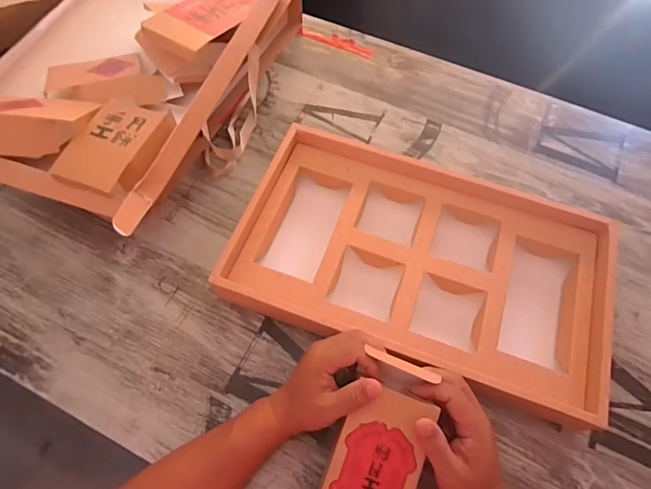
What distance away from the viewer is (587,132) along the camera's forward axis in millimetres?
710

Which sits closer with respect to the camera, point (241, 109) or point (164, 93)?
point (164, 93)

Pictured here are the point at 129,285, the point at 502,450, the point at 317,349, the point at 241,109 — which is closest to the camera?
the point at 317,349

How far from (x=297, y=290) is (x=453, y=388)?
215 mm

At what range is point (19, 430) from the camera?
44.30 inches

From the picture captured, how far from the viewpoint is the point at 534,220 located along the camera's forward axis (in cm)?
58.6

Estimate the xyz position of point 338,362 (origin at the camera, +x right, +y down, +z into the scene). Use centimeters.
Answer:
(1.3, 12.0, 42.0)

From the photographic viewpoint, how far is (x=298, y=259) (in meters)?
0.569

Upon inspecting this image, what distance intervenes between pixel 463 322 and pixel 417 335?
0.236 feet

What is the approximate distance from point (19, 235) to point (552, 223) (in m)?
0.769

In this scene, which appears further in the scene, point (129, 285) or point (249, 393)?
point (129, 285)

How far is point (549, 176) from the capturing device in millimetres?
671

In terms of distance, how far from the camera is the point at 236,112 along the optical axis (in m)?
0.710

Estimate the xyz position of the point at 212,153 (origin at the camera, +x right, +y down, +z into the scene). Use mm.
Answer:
(-181, -147, 661)

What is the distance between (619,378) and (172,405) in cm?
56.7

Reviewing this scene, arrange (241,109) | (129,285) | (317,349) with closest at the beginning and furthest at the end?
(317,349), (129,285), (241,109)

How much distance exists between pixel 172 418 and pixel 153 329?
0.116 metres

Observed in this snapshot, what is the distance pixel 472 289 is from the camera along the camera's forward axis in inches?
21.48

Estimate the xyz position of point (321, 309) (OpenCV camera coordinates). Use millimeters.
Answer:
(-5, 80, 505)

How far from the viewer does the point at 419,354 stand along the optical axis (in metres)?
0.470

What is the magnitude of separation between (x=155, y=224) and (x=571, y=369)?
58.9 centimetres

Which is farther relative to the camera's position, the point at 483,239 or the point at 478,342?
the point at 483,239

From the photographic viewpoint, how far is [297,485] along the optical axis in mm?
464
